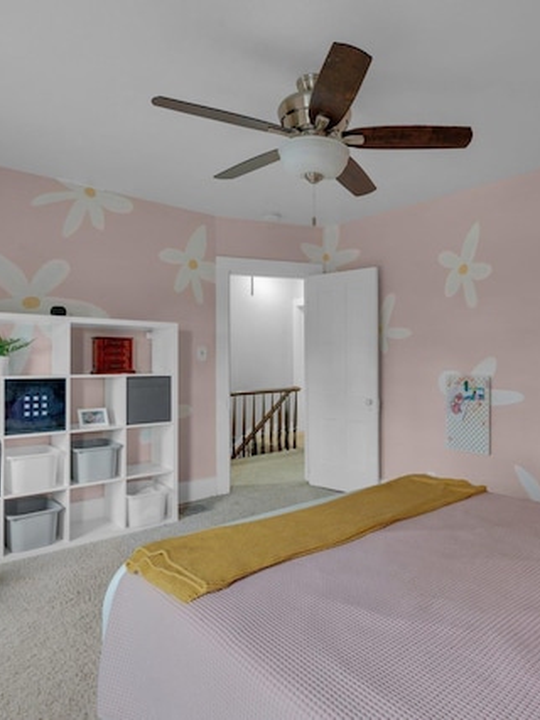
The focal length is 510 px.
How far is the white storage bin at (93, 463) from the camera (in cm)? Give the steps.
Endpoints: (71, 459), (120, 459)
Actual span ≈ 31.9 cm
Span in the image = 120 - 71 = 49 px
Depth = focal length * actual span / span in the image = 510 * 31.9 / 49 = 332.0 cm
